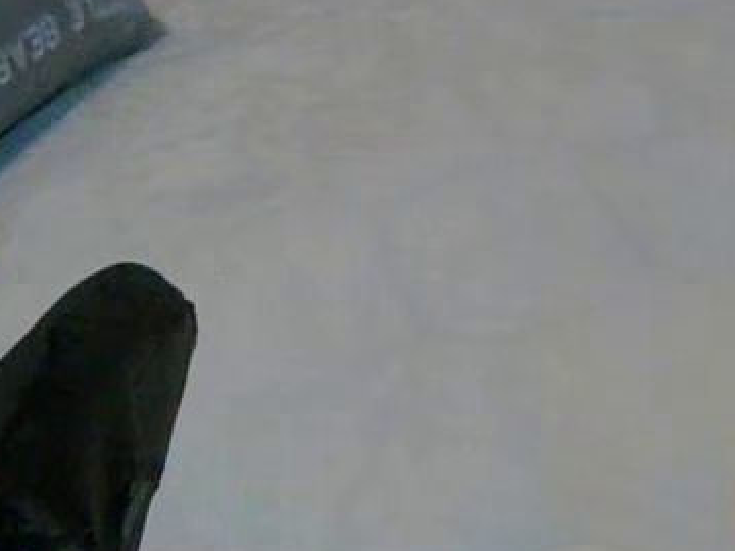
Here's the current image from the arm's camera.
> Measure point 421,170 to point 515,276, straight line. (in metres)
0.100
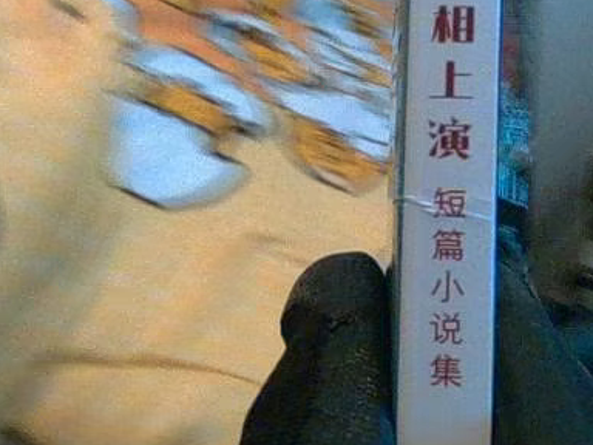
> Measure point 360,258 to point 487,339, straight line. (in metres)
0.028
